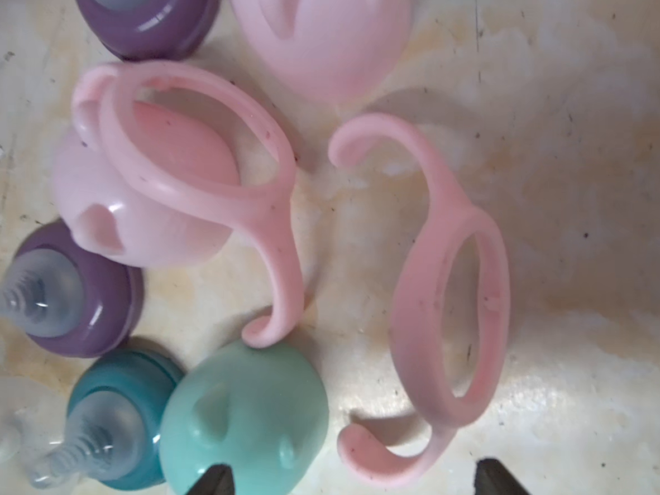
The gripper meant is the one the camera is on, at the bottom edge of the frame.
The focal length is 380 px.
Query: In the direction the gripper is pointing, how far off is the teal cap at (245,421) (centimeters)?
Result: 3.9 cm.
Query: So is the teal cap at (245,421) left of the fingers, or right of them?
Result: Left.
